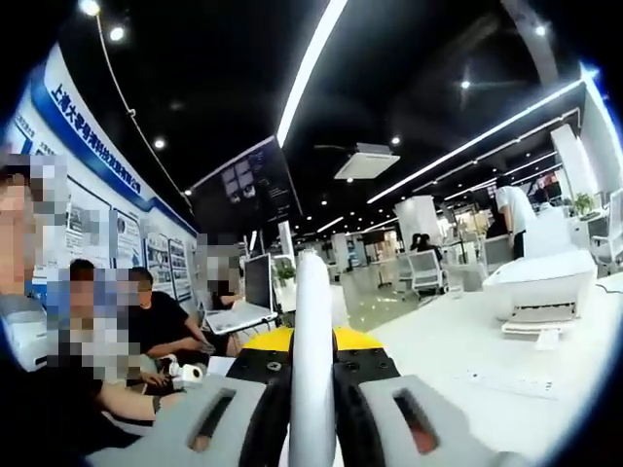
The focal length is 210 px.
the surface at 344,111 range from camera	2328 mm
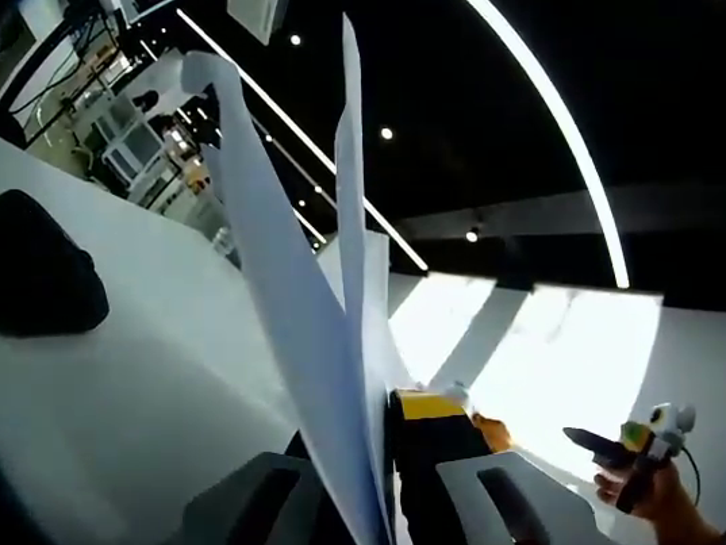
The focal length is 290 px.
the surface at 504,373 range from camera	2655 mm
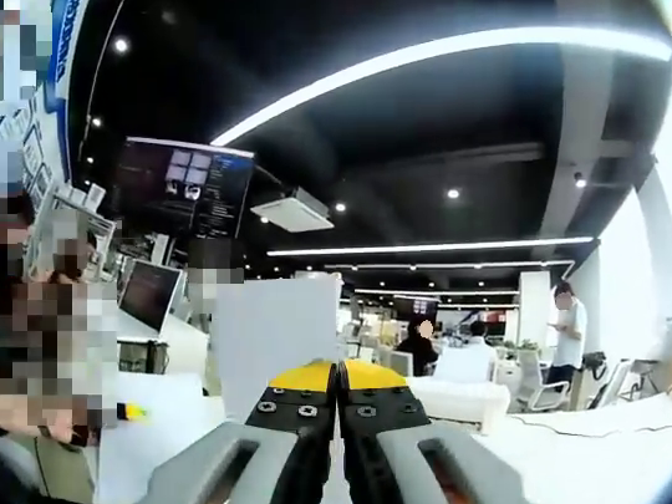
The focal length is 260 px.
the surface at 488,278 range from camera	5099 mm
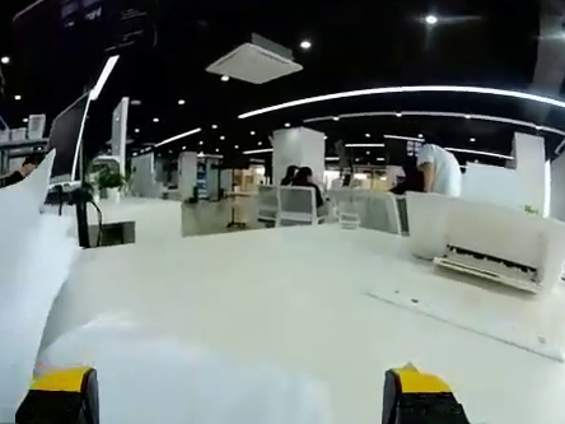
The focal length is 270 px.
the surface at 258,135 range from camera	5460 mm
